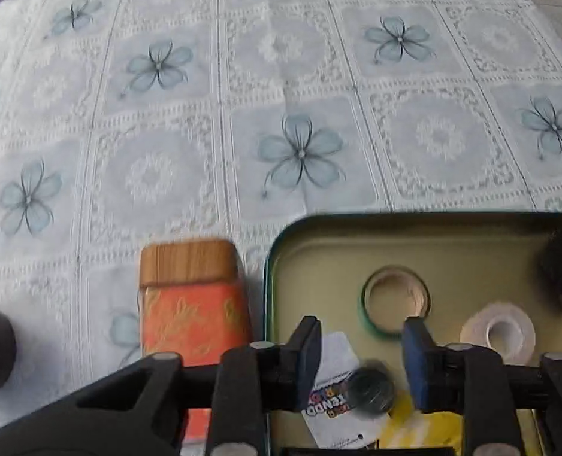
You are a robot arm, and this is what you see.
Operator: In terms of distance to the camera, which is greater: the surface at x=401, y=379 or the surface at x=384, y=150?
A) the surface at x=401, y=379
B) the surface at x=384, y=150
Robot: B
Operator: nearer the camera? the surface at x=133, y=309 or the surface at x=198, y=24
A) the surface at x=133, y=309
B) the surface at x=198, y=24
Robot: A
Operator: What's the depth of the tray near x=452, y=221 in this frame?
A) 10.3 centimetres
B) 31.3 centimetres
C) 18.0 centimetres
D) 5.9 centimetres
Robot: B
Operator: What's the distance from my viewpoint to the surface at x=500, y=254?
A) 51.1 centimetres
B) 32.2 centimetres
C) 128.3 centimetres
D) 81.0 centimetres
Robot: B
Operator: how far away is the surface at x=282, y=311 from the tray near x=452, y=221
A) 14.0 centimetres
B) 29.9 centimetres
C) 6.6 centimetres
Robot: A
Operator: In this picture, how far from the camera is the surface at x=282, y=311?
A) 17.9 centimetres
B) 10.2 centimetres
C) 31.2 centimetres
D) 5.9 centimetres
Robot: C
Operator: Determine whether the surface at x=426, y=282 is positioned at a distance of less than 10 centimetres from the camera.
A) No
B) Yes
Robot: A
